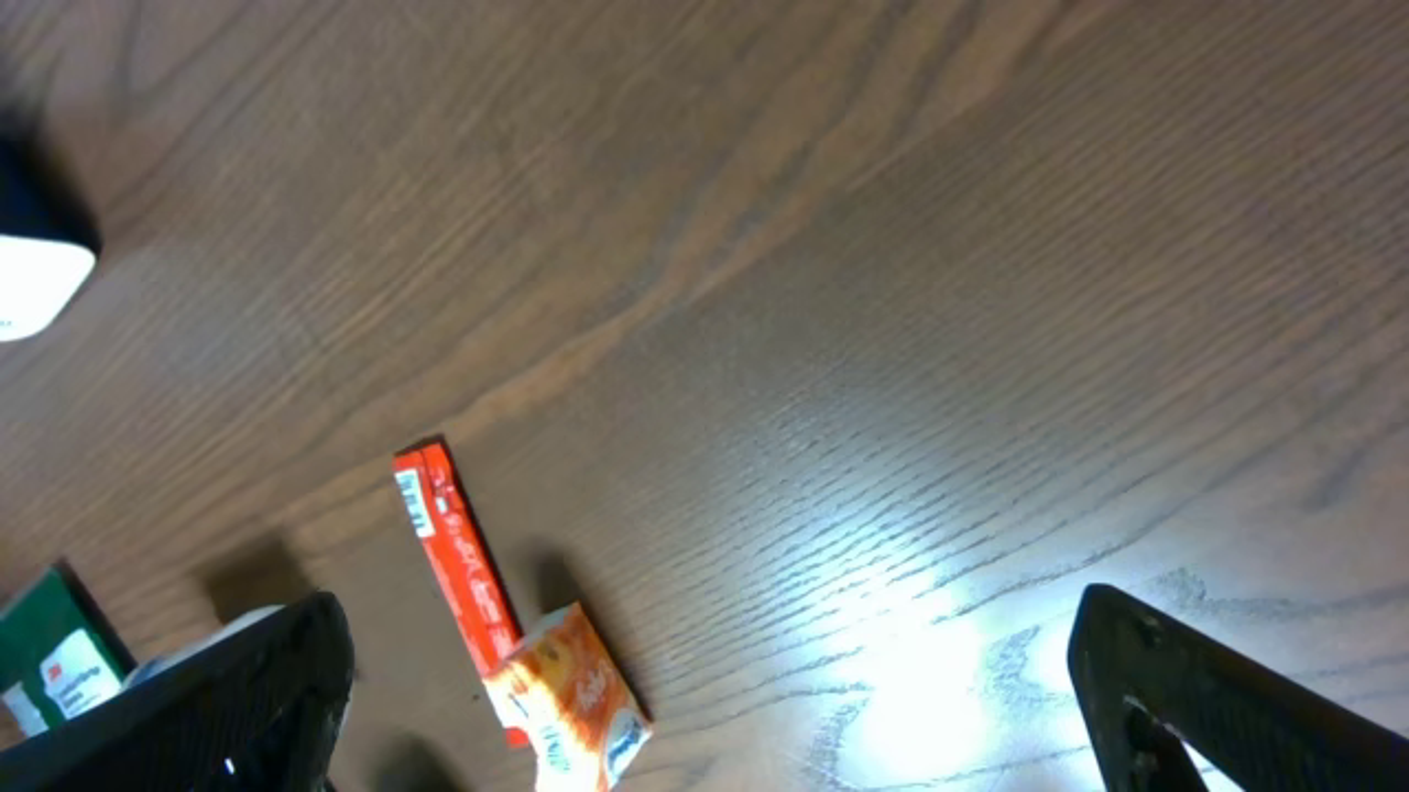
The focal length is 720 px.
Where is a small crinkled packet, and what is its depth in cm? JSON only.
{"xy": [560, 694], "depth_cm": 29.7}
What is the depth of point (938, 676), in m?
0.293
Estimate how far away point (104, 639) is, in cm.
44.2
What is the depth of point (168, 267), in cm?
36.7
